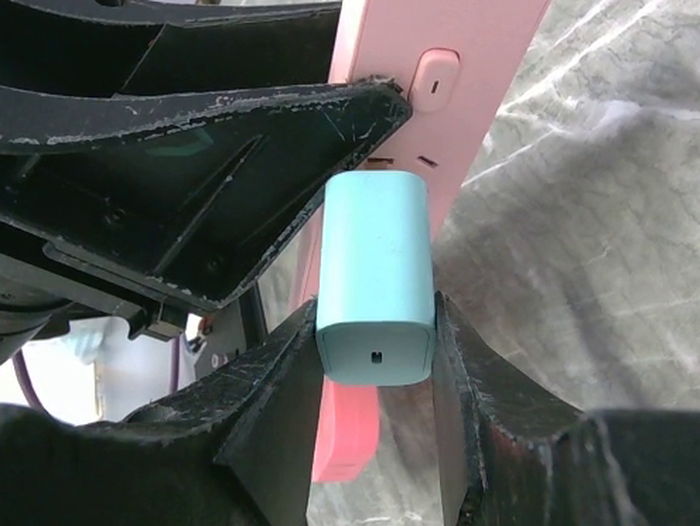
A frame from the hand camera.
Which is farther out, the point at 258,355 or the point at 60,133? The point at 60,133
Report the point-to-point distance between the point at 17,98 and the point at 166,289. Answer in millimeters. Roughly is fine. About 59 mm
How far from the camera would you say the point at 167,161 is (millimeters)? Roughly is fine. About 144 mm
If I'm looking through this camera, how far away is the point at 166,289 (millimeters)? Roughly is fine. About 159 mm
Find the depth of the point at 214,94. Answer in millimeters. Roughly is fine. About 134 mm
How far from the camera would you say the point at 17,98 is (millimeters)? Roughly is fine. About 130 mm
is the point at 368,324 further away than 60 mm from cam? Yes
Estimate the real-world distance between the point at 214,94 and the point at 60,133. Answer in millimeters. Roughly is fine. About 35 mm
